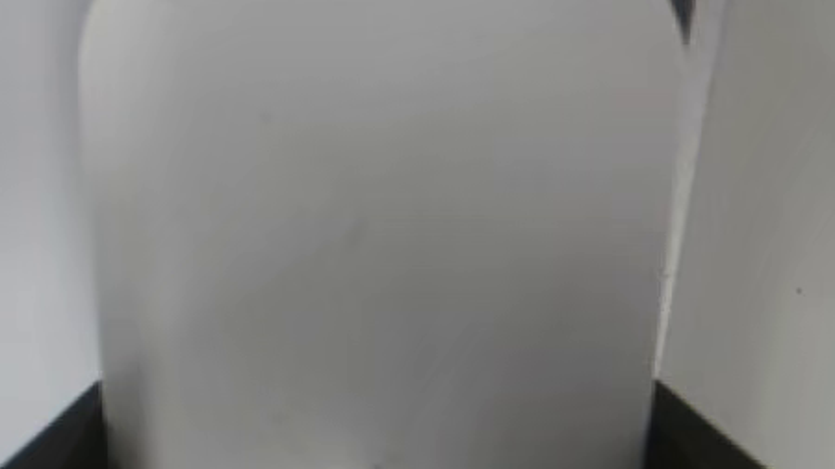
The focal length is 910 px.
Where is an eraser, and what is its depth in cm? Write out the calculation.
Location: (375, 208)
Endpoints: (102, 323), (655, 323)
Size in pixels = 655 - 102 = 553 px
Real size ~ 5.9 cm
Depth = focal length * real size / size in pixels = 910 * 5.9 / 553 = 9.7 cm
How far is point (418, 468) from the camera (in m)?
0.100
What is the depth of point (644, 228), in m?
0.094
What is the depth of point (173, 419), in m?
0.098
